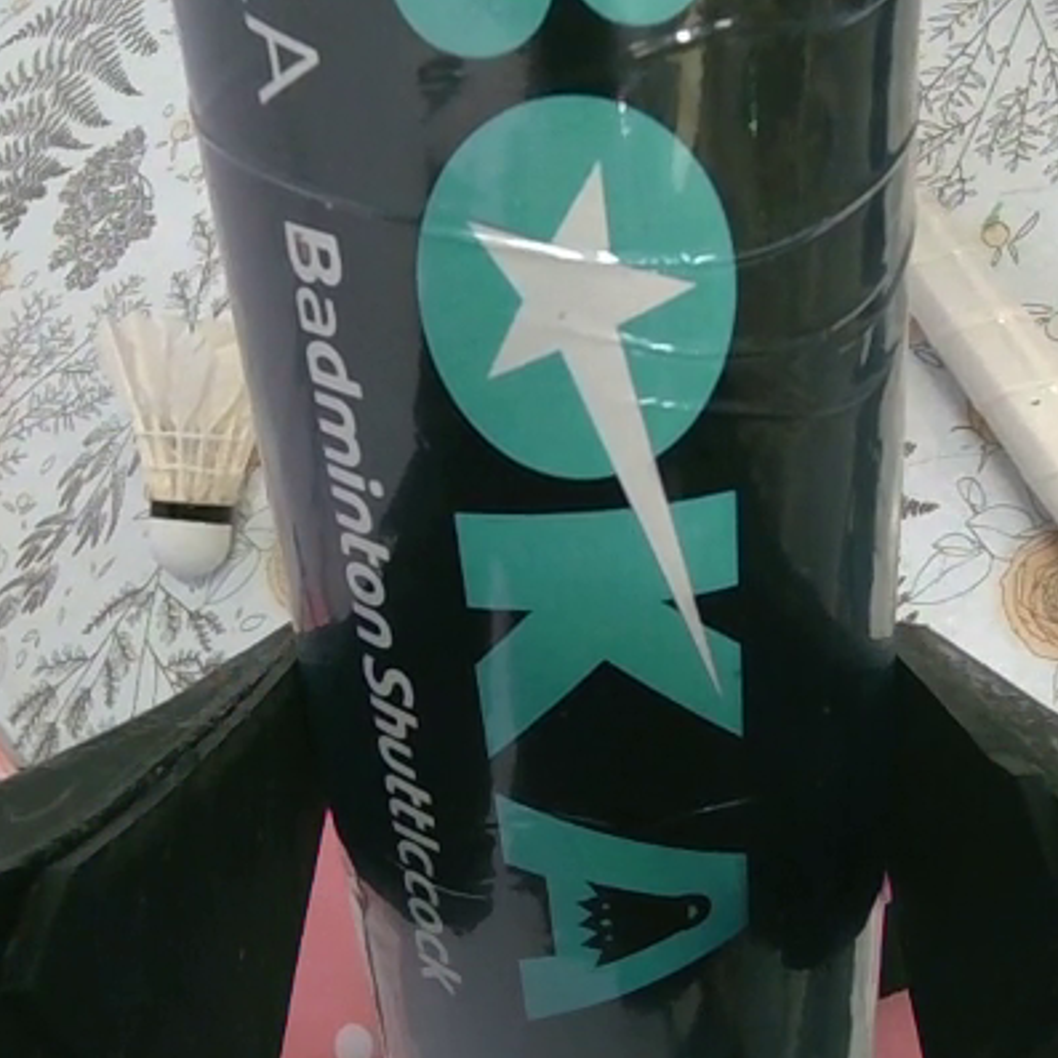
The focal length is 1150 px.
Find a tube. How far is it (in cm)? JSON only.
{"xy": [550, 65], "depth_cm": 8.5}
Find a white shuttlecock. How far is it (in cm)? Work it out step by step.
Position in the image: (163, 358)
Opposite edges: (159, 317), (224, 559)
Apparent size = sqrt((224 - 159)**2 + (559 - 317)**2) = 251 px
Actual size ~ 8.2 cm
Depth = focal length * actual size / apparent size = 1150 * 8.2 / 251 = 37.6 cm
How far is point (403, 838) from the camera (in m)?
0.113
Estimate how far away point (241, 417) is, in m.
0.377
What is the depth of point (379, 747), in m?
0.111
